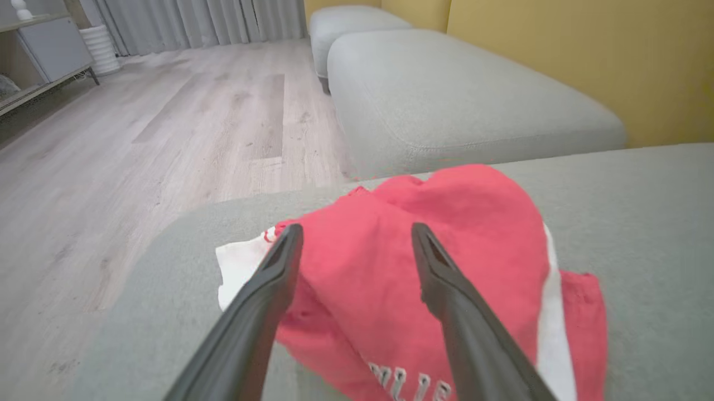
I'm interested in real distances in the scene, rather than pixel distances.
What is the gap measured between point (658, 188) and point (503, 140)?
0.808 ft

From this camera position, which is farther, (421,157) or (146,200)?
(146,200)

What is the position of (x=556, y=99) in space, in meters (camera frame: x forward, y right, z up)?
(0.597, 0.447, 0.255)

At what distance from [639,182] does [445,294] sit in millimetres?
426

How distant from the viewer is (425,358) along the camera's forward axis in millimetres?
130

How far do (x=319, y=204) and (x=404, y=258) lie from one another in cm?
20.1

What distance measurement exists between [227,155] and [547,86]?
3.711 feet

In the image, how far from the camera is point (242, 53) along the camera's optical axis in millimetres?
2529

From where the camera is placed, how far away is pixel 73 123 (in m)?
1.47

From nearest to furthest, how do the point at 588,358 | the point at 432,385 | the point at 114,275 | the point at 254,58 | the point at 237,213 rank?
the point at 432,385
the point at 588,358
the point at 237,213
the point at 114,275
the point at 254,58

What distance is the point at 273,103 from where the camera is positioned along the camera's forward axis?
5.075ft

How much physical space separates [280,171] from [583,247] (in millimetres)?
963

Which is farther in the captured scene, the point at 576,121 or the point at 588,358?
the point at 576,121

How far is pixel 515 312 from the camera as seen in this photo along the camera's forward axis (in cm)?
14.4

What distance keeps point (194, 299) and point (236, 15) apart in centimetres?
344.4

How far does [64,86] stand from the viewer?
2.03 metres

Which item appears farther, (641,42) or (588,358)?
(641,42)

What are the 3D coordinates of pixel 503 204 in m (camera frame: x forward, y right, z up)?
(0.177, 0.095, 0.005)

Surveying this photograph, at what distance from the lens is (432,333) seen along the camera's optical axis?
0.13 meters

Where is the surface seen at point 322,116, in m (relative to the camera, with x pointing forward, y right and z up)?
(1.396, -0.182, 0.495)

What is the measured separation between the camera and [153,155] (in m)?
1.18

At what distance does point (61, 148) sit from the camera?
1251mm

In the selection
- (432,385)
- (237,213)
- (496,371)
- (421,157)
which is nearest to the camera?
(496,371)
